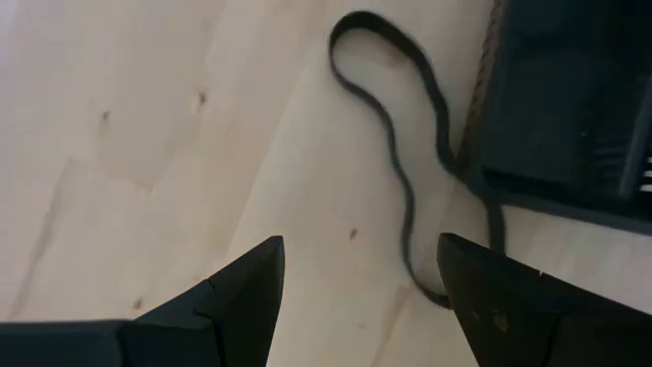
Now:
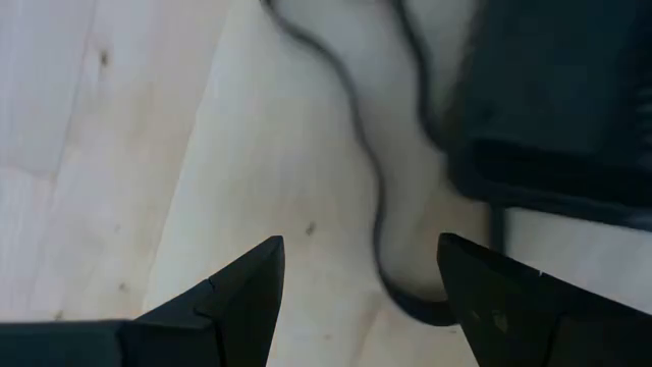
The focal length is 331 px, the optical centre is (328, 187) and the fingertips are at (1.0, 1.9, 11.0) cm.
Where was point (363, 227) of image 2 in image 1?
[394, 233]
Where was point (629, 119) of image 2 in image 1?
[587, 157]
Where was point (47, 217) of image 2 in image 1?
[140, 218]
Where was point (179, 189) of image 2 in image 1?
[250, 199]
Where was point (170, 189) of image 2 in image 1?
[243, 199]
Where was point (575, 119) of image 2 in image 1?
[550, 155]
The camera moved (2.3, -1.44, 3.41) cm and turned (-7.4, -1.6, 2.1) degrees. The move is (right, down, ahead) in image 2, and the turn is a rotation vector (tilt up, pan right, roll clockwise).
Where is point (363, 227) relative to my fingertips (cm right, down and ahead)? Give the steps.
Match in image 1: (394, 233)
Lens distortion: small
Without the rotation = (394, 233) rotated by (7.4, 1.6, -2.1) degrees = (404, 188)
Parallax in x = 404 − 363 = 41 px
Pixels from centre = 404 − 328 = 76 px
Depth = (focal length × move right − pixels from centre × move ahead) ÷ parallax = (331 × 2.3 − 76 × 3.41) ÷ 41 = (761.3 − 259.16) ÷ 41 = 502.14 ÷ 41 = 12.2 cm
Right of the camera = (x − centre x) × depth ÷ focal length = (363 − 328) × 12.2 ÷ 331 = 1.3 cm
Down from the camera = (y − centre y) × depth ÷ focal length = (227 − 187) × 12.2 ÷ 331 = 1.5 cm
From the fingertips = (right, down, depth) − fingertips = (1.3, 1.5, 12.2) − (1.0, 1.9, 11.0) = (0.3, -0.4, 1.2) cm
Would closing now pinch that exact spot? maybe
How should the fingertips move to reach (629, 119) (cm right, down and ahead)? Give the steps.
Match in image 1: (587, 157)
Lens distortion: small, but the parallax is too slight for a reliable depth
Depth ≈ 10.8 cm
Right of the camera = (x − centre x) × depth ÷ focal length = (629 − 328) × 10.8 ÷ 331 = 9.8 cm
Down from the camera = (y − centre y) × depth ÷ focal length = (119 − 187) × 10.8 ÷ 331 = -2.2 cm
From the fingertips = (right, down, depth) − fingertips = (9.8, -2.2, 10.8) − (1.0, 1.9, 11.0) = (8.8, -4.1, -0.2) cm
Would closing now pinch that exact spot? no
